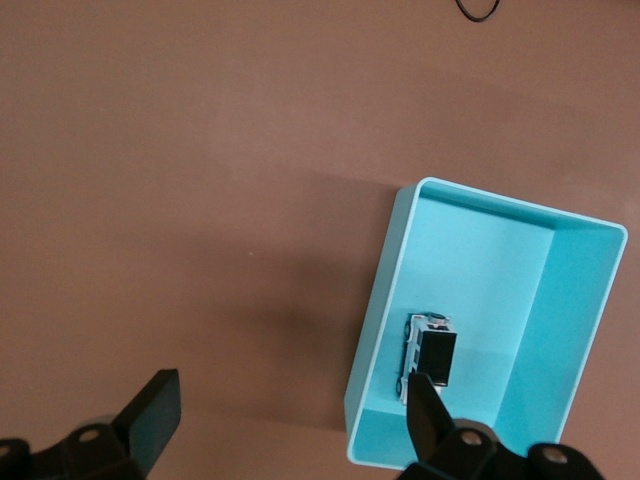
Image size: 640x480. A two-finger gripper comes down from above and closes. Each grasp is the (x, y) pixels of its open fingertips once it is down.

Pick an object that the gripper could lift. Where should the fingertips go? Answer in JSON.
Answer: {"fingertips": [[408, 369], [452, 317]]}

